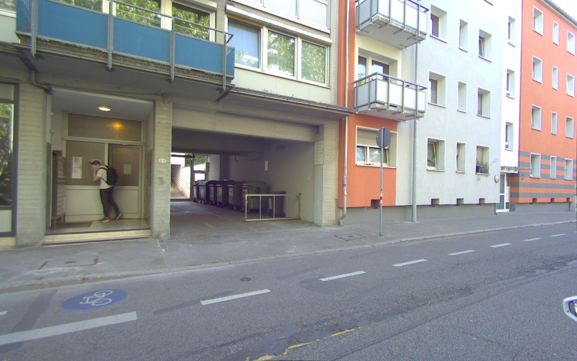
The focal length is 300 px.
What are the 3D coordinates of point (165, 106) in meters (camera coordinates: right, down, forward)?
(-3.19, -1.85, 7.52)

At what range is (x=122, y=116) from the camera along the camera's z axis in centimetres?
919

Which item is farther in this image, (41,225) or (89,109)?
(89,109)

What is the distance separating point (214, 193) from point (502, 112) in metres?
16.4

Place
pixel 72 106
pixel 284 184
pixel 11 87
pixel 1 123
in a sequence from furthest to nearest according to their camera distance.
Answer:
pixel 284 184 > pixel 1 123 > pixel 72 106 > pixel 11 87

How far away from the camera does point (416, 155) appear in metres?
12.3

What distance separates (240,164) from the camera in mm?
17037

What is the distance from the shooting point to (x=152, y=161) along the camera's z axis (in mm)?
7399

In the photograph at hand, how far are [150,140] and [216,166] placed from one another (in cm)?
1191

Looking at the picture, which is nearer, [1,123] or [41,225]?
[41,225]

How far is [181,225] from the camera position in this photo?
9.01m

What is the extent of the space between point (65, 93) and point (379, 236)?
8.81m

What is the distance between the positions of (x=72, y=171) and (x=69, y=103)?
6.19 feet

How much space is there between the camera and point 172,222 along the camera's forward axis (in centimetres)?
942

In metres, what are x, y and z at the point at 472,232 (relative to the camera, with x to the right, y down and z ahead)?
(6.11, 1.61, 9.94)

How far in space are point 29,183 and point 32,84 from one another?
200cm

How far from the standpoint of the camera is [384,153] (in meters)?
11.9

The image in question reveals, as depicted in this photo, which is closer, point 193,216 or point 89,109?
point 89,109

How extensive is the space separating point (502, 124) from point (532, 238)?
31.5ft

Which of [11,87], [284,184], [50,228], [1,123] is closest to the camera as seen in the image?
[11,87]

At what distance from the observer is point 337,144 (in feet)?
33.8

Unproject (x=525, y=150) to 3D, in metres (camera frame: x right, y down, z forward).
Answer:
(13.74, -1.82, 17.31)

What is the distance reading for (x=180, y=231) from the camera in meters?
8.07
